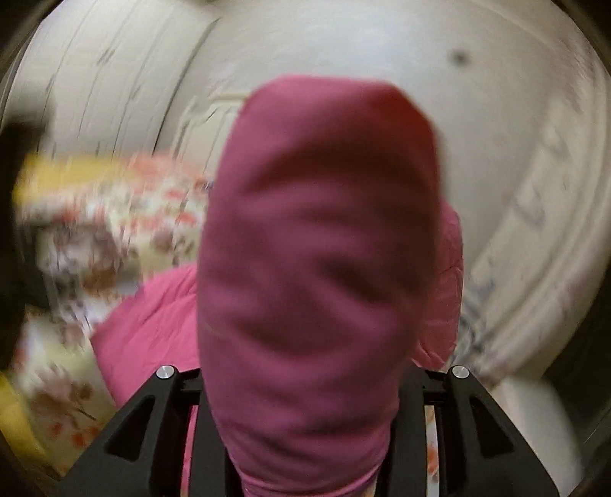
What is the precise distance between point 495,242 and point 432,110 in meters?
0.707

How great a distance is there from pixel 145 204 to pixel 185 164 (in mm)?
1302

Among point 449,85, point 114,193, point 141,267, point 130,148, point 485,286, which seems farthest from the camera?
point 130,148

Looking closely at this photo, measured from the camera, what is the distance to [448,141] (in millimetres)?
913

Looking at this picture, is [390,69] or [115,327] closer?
[115,327]

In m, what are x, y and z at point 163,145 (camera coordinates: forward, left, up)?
(1.741, 1.338, 1.000)

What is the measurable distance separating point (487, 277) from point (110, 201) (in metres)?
1.194

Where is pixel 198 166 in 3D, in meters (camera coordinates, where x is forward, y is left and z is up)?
(1.549, 0.809, 0.650)

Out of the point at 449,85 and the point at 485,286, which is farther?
the point at 449,85

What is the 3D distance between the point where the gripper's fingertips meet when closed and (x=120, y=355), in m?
0.224

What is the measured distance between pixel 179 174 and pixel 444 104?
1.556 metres

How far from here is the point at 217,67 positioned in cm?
138.4

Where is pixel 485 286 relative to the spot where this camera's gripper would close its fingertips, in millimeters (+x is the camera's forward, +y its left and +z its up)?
(576, -678, -89)

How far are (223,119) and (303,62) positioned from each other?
66.9 centimetres

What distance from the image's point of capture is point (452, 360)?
2.355 feet

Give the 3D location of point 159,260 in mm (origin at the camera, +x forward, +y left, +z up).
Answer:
(391, 284, -13)

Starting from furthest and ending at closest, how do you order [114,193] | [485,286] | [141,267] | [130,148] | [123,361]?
[130,148]
[485,286]
[114,193]
[141,267]
[123,361]

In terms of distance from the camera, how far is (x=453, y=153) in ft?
2.999

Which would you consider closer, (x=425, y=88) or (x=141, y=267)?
(x=141, y=267)

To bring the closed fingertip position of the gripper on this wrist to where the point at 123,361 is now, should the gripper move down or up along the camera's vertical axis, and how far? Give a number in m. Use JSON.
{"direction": "down", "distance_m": 0.079}

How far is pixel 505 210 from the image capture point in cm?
84.1

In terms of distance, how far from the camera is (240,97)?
1.301 meters

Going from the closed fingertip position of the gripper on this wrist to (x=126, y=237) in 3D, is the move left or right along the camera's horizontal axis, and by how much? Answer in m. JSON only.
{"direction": "left", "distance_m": 0.344}

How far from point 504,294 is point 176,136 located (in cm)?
241.2

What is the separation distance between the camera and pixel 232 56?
1.313 meters

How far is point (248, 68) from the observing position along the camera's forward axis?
128.1 cm

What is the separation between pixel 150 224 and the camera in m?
0.413
